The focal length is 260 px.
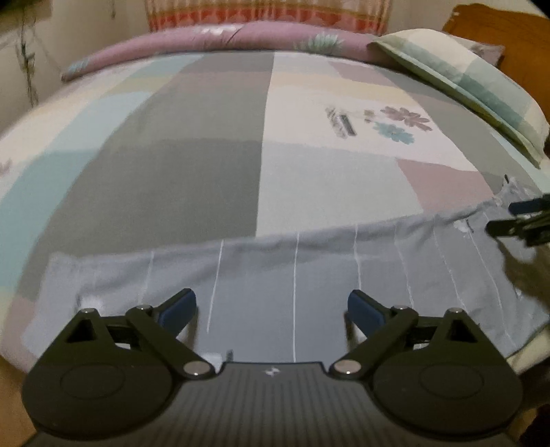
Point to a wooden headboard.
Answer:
[516,45]

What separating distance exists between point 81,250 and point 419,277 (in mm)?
289

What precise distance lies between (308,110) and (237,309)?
1.086 ft

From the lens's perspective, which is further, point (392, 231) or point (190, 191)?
point (190, 191)

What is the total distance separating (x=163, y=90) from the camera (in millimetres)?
435

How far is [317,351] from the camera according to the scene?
14.1 cm

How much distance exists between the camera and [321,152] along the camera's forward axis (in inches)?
11.24

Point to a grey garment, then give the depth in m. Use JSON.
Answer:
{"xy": [309, 275], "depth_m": 0.176}

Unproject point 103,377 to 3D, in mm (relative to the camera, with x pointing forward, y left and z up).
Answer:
(46, 43, -37)

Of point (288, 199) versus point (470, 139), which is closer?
point (288, 199)

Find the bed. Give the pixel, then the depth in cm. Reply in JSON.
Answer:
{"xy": [206, 172], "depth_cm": 25.2}

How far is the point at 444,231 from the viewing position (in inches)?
8.23

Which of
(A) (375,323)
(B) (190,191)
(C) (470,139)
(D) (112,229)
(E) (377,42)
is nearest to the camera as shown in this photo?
(A) (375,323)

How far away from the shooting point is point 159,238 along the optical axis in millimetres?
195

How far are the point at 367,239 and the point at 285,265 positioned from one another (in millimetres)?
73

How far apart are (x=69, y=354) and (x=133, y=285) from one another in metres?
0.12

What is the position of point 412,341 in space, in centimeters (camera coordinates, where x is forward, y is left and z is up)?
(8.4, -5.6, -4.4)

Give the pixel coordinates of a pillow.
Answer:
[474,89]

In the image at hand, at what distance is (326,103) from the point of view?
1.315ft

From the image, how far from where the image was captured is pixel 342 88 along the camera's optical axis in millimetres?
474

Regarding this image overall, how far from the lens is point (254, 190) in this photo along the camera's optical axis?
23.6 centimetres
